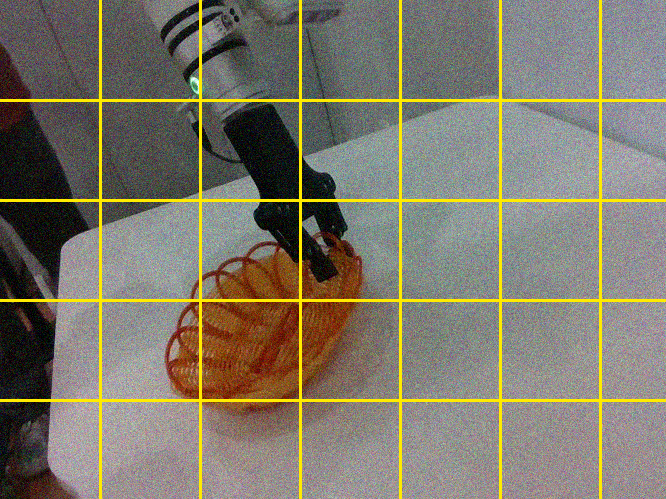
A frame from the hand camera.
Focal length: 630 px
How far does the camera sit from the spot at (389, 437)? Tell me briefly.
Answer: Depth: 392 millimeters.
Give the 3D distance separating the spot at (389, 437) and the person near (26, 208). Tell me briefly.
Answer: roughly 1117 millimeters
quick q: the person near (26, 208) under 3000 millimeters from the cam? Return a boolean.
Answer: True
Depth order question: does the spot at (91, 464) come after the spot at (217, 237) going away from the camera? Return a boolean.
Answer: False
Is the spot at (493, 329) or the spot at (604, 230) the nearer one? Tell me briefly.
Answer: The spot at (493, 329), it seems.
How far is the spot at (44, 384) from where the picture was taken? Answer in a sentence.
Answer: It's about 1678 millimeters away.
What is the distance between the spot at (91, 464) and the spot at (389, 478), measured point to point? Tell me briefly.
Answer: 200 millimeters or so.
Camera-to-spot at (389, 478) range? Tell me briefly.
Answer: Estimated at 367 millimeters.
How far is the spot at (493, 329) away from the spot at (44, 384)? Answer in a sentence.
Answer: I'd say 1538 millimeters.
